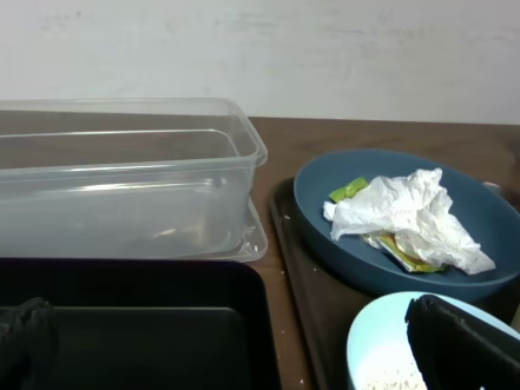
Prompt: Quick one, camera's view: which side of the tissue is closer to the gripper, left or right?
Response: left

Prompt: If the gripper slid straight sideways into the tissue, which side of the tissue, as the camera sees it, would not take the hit, left or right?
Response: right

Prompt: If the two vertical halves of the frame changed places, would the part of the blue plate at pixel (495, 226) be found to the left of the centre line?
Response: yes

